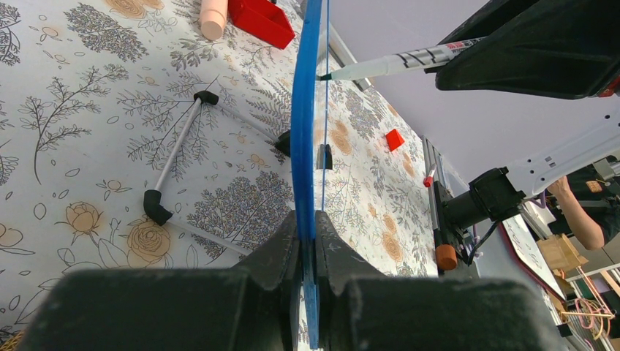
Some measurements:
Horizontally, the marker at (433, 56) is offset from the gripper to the right.
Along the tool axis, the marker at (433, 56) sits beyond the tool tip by 3 inches.
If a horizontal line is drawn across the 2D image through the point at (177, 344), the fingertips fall above it.
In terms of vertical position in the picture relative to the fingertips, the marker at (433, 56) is further up.
